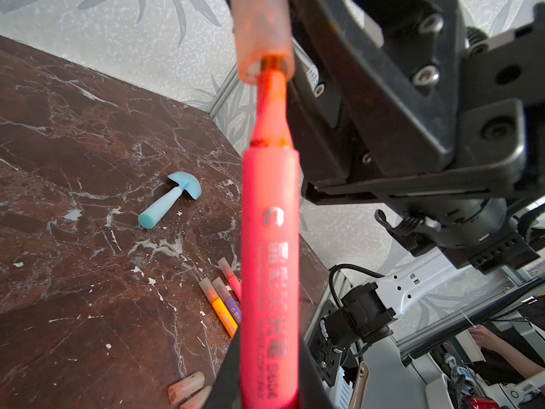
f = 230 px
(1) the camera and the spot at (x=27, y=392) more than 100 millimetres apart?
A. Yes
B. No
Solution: A
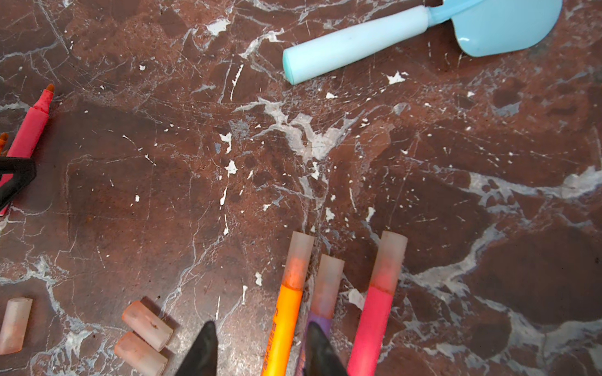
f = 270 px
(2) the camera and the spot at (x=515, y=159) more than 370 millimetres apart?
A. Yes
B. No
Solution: B
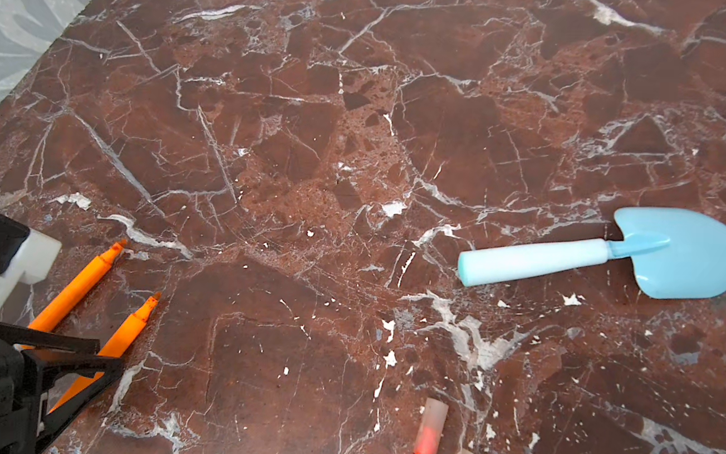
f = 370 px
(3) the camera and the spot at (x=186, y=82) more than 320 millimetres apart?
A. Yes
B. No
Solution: A
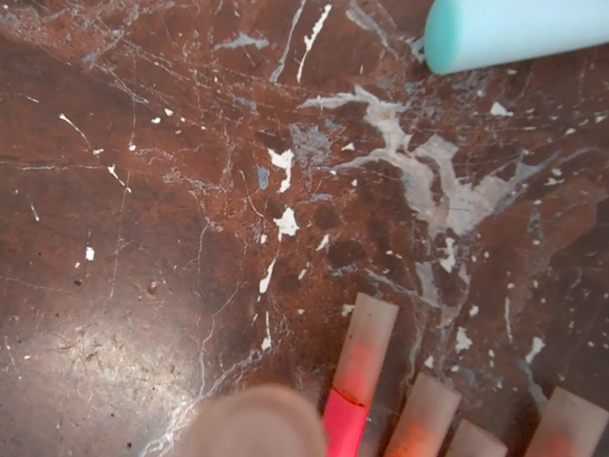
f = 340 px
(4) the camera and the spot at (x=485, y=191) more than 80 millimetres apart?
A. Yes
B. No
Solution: A
